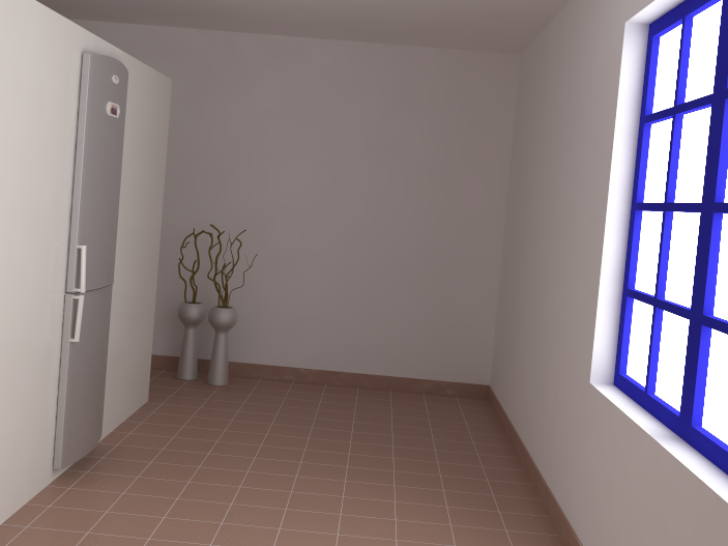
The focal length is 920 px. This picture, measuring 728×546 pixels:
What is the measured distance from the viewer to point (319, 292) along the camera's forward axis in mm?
6718

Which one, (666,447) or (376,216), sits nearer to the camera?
(666,447)

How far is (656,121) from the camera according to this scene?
3.46 metres

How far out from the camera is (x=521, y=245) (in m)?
5.78

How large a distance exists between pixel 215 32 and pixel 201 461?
3356 mm

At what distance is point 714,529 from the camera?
7.57ft

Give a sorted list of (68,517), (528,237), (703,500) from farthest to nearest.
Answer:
(528,237) → (68,517) → (703,500)

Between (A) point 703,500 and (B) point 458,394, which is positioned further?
(B) point 458,394

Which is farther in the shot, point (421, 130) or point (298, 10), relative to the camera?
point (421, 130)

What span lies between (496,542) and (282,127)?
3713 millimetres

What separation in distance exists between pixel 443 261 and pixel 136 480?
3130mm

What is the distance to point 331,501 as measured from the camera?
415 centimetres

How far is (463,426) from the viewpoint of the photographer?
229 inches

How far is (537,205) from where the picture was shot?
528 centimetres

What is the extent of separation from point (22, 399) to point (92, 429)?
0.81m

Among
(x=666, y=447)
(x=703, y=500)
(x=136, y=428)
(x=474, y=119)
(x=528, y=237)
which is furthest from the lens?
(x=474, y=119)

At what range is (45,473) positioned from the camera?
13.1 feet

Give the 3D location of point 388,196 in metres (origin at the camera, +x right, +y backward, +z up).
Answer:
(0.18, -6.65, 0.56)

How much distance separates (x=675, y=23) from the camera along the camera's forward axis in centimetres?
328

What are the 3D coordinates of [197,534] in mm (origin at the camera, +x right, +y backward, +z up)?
(-655, -3628, -1024)

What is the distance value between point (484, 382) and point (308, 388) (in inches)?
50.7

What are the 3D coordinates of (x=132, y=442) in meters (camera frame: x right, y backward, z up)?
(-1.21, -4.80, -0.88)

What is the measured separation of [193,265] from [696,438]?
437 cm
